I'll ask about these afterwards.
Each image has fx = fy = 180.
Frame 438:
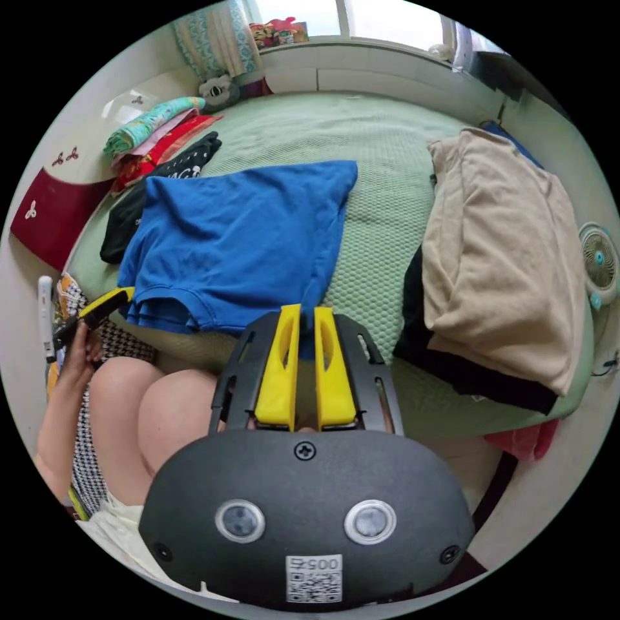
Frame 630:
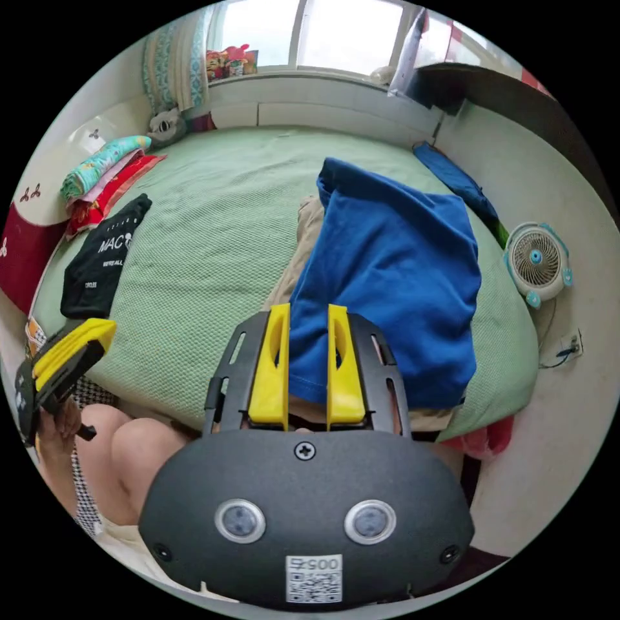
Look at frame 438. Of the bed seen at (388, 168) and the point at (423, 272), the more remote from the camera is the bed seen at (388, 168).
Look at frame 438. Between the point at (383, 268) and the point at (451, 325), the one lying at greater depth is the point at (383, 268).
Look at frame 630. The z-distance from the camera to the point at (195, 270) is 328 millimetres.
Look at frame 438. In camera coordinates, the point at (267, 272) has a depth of 214 millimetres.
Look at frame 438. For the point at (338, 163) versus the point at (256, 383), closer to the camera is the point at (256, 383).
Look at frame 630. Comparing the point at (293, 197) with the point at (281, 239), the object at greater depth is the point at (293, 197).
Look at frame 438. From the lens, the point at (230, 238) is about 237 millimetres away.
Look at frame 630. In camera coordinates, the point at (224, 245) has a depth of 355 millimetres.
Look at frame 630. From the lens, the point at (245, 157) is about 583 millimetres away.
